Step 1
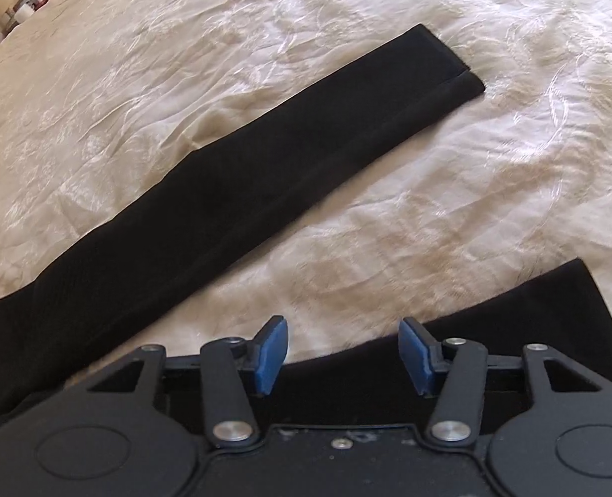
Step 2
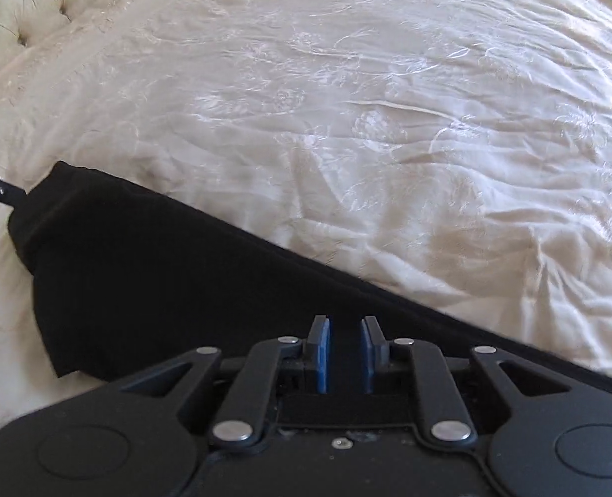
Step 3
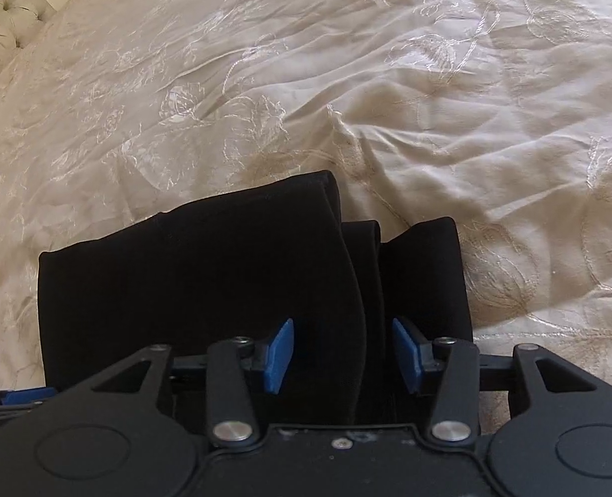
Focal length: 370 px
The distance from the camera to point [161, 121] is 316mm.
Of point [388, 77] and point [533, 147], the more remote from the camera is point [388, 77].
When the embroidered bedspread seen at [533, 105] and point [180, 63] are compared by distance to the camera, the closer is the embroidered bedspread seen at [533, 105].
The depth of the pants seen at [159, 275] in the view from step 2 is 296mm.
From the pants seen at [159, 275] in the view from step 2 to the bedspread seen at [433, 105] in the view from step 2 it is 310mm.
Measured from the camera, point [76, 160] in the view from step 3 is 387mm away.
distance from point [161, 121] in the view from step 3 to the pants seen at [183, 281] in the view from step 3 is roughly 212mm
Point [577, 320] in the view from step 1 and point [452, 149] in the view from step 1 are 141mm apart.
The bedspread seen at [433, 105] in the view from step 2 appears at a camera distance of 347mm.
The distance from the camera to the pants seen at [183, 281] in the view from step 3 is 172mm.
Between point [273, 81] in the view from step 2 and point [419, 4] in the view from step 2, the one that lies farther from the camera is point [419, 4] in the view from step 2.
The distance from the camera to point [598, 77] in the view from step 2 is 334mm.
